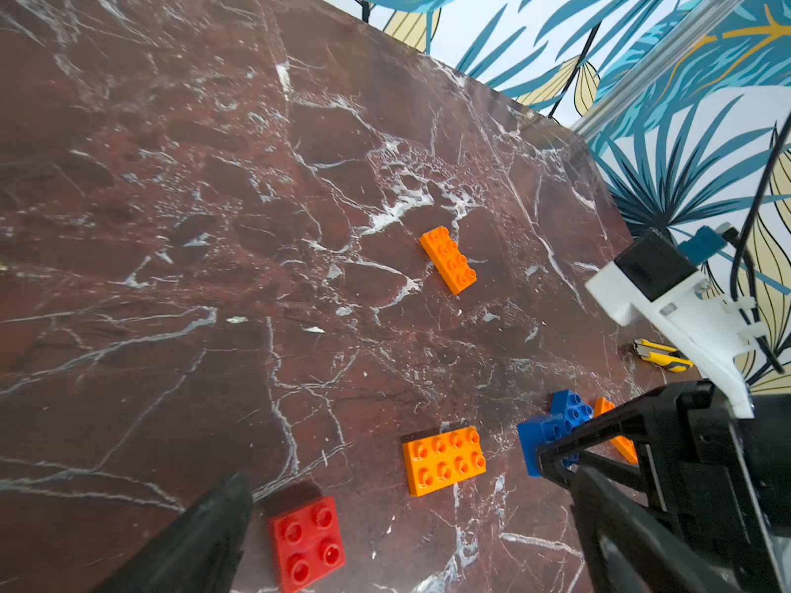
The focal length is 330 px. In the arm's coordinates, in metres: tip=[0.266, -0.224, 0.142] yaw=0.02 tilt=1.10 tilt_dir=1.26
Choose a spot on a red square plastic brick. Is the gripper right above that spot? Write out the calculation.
Red square plastic brick: at (304, 532)
Where the gripper would land: (287, 495)
Error right in the picture ≈ 0.005 m
Error up in the picture ≈ -0.015 m
Picture right, in the arm's axes = (cos(yaw), sin(yaw)) = (cos(0.02), sin(0.02)) = (1.000, 0.020)
Picture up, in the arm's axes = (-sin(yaw), cos(yaw)) = (-0.020, 1.000)
Move = error right × picture right + error up × picture up = 0.005 × (1.000, 0.020) + (-0.015) × (-0.020, 1.000) = (0.005, -0.015) m
Target = tip + move = (0.266, -0.224) + (0.005, -0.015) = (0.271, -0.239) m
Length of the move = √(0.005² + (-0.015)²) = 0.016 m
Lined up (within 0.02 m)? 0.016 < 0.02, so yes
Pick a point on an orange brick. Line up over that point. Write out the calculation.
Orange brick: at (446, 460)
Where the gripper would land: (287, 495)
Error right in the picture ≈ 0.105 m
Error up in the picture ≈ 0.022 m
Picture right, in the arm's axes = (cos(yaw), sin(yaw)) = (cos(0.02), sin(0.02)) = (1.000, 0.020)
Picture up, in the arm's axes = (-sin(yaw), cos(yaw)) = (-0.020, 1.000)
Move = error right × picture right + error up × picture up = 0.105 × (1.000, 0.020) + 0.022 × (-0.020, 1.000) = (0.105, 0.024) m
Target = tip + move = (0.266, -0.224) + (0.105, 0.024) = (0.371, -0.200) m
Length of the move = √(0.105² + 0.024²) = 0.108 m
Lined up before moving (within 0.02 m)? 0.108 ≥ 0.02, so no
